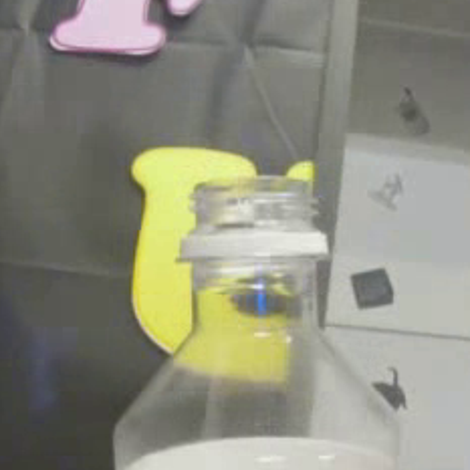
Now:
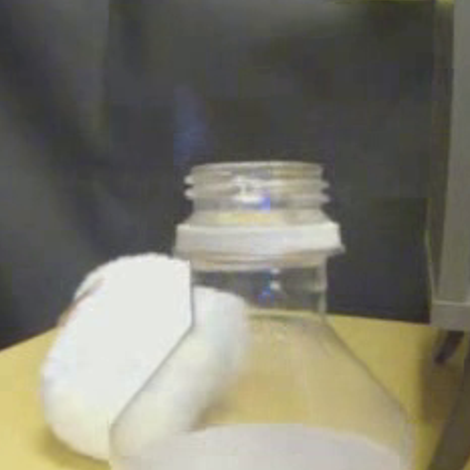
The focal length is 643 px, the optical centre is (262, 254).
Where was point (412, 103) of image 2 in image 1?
out of view
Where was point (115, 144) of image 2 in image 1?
out of view
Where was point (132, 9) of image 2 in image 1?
out of view
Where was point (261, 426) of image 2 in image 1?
moved
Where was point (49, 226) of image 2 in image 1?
out of view
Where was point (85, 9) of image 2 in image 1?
out of view
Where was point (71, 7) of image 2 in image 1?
out of view
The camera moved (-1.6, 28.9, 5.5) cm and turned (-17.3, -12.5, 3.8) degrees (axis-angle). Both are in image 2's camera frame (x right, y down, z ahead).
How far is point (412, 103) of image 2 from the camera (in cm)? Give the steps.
Match in image 1: out of view, so can't triangulate
Depth by eye: about 81.1 cm
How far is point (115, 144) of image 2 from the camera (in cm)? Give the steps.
Match in image 1: out of view, so can't triangulate
Depth by eye: about 89.8 cm
